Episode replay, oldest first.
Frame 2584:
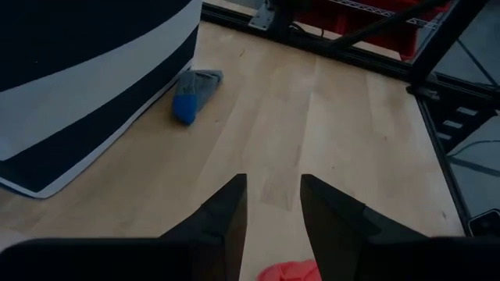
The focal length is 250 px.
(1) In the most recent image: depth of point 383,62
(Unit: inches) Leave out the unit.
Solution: 26.1
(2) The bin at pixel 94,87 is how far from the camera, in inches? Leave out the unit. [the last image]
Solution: 10.0
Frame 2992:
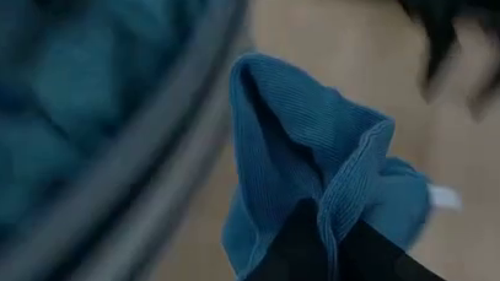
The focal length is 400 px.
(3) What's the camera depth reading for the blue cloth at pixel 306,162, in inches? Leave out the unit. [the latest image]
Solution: 4.5
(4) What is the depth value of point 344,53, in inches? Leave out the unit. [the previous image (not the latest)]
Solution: 25.5
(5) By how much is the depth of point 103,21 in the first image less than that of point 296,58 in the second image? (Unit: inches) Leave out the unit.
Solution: 12.8
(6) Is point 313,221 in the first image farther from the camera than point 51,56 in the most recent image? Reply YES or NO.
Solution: NO
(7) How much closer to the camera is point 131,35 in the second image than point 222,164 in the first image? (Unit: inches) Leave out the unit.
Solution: 2.1
